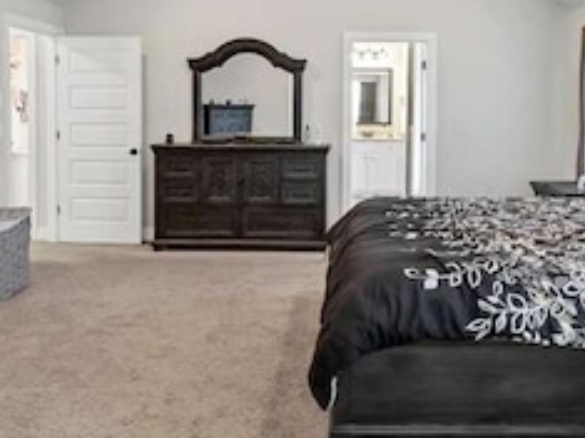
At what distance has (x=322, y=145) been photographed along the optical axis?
610 centimetres

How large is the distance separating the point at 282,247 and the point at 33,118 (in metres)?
2.79

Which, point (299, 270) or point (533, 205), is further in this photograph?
point (299, 270)

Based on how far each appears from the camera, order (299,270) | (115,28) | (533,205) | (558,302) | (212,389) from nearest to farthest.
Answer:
(558,302)
(212,389)
(533,205)
(299,270)
(115,28)

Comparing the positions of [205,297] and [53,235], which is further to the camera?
[53,235]

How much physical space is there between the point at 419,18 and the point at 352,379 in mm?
4525

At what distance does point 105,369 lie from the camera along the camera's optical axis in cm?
359

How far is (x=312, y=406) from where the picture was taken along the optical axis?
3.09 meters

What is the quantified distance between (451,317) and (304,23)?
4.45 metres

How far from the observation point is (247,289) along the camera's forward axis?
4950 millimetres

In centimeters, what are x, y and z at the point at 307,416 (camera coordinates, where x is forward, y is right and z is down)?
(301, 9, 82)

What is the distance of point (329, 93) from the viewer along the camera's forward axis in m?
6.42

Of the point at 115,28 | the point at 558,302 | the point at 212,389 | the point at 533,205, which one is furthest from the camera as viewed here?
the point at 115,28

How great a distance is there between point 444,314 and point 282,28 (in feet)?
14.7

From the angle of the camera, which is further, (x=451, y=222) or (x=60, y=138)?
(x=60, y=138)

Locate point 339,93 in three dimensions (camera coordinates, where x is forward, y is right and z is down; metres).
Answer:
(6.39, 0.50, -1.28)

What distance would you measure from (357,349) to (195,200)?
395 cm

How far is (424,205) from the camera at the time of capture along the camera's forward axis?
13.4 ft

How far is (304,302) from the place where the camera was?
181 inches

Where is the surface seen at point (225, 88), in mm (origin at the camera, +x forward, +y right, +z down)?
(6510, -645, -1342)

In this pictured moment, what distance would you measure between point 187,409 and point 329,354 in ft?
2.79

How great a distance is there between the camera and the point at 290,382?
132 inches

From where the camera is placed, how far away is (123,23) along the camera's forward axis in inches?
254
